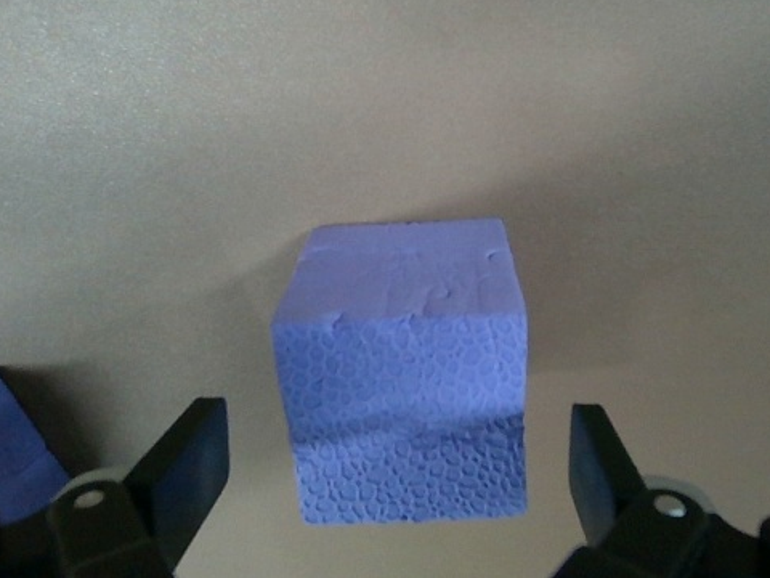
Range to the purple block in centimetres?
About 14.3 centimetres
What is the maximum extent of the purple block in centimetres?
About 8.2 centimetres
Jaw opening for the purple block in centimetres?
About 5.7 centimetres
